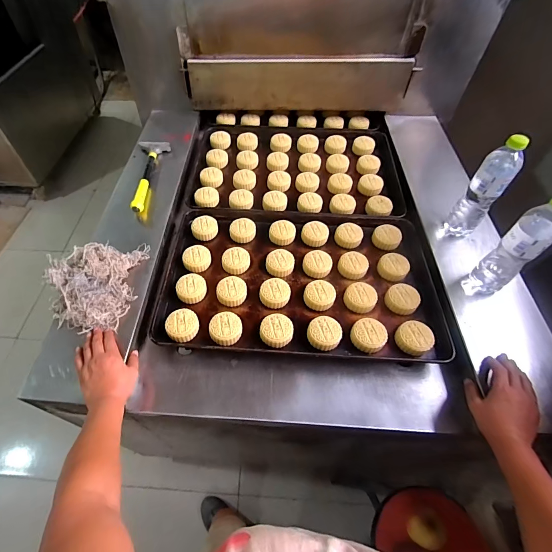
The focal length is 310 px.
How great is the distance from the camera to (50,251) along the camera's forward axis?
5.534 ft

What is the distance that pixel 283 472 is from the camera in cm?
124.9

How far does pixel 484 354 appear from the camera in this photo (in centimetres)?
113.6

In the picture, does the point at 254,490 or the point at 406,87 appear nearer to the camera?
the point at 406,87

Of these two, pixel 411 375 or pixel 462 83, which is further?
pixel 462 83

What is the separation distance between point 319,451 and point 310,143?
1168 millimetres

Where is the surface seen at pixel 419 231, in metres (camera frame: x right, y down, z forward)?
(0.346, -0.105, 0.817)

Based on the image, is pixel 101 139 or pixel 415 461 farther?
pixel 101 139

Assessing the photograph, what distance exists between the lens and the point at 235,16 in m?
0.90

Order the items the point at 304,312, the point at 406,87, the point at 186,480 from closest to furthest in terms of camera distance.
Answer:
1. the point at 304,312
2. the point at 406,87
3. the point at 186,480

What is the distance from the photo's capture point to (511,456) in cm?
46.9

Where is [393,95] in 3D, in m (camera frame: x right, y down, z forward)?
(0.362, -0.567, 1.062)

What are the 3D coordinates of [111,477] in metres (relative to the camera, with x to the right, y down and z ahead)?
(-0.198, 0.242, 0.348)

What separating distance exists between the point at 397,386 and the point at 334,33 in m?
0.95

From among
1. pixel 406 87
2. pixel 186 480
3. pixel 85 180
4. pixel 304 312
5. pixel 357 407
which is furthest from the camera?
pixel 85 180

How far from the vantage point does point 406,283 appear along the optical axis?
73.3 cm

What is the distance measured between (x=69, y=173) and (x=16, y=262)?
0.85m

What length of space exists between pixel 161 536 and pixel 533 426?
1218 mm

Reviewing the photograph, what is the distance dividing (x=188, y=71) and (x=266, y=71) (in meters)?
0.24

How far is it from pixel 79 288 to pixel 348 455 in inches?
46.58

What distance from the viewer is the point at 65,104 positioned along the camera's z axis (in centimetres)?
219.8

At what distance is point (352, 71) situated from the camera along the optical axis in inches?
39.73

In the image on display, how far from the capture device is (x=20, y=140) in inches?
72.09
